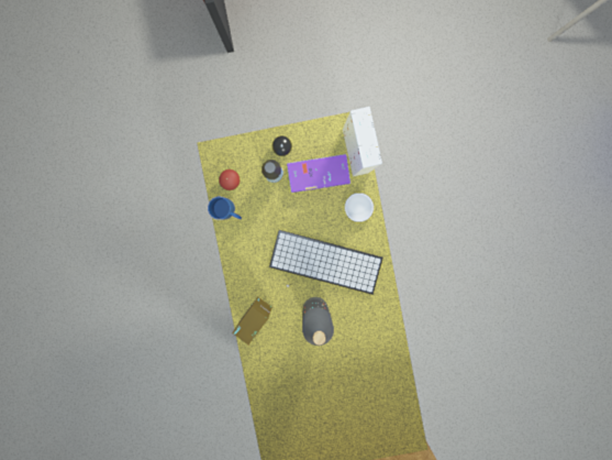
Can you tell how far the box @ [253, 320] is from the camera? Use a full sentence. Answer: From the lens, the box @ [253, 320] is about 1.13 m away.
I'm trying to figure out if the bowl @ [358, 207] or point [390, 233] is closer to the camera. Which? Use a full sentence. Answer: Out of the bowl @ [358, 207] and point [390, 233], closest to the camera is the bowl @ [358, 207].
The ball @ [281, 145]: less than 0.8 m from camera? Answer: no
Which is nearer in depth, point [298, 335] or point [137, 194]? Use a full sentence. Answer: Of point [298, 335] and point [137, 194], the camera is closer to point [298, 335].
